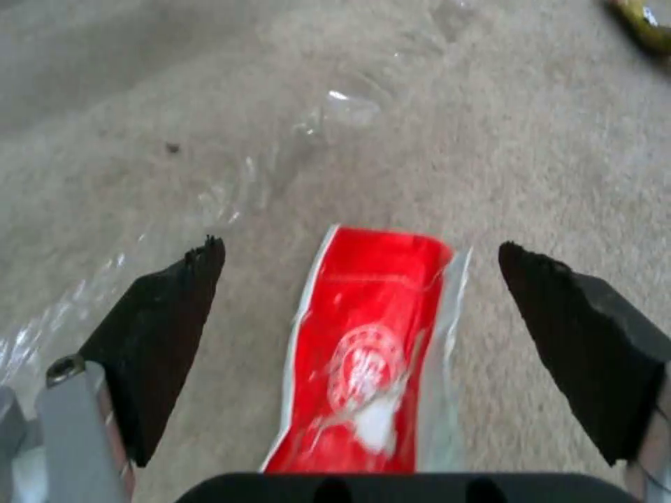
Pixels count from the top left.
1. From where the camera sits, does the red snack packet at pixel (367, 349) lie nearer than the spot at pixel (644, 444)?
No.
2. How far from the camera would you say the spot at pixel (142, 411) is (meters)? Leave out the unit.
0.074
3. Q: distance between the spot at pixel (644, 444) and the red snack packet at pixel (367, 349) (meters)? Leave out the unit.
0.110
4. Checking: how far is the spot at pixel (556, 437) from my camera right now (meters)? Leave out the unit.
0.194
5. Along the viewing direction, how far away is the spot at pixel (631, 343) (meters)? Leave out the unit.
0.073
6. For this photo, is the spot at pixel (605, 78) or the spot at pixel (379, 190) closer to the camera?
spot at pixel (379, 190)
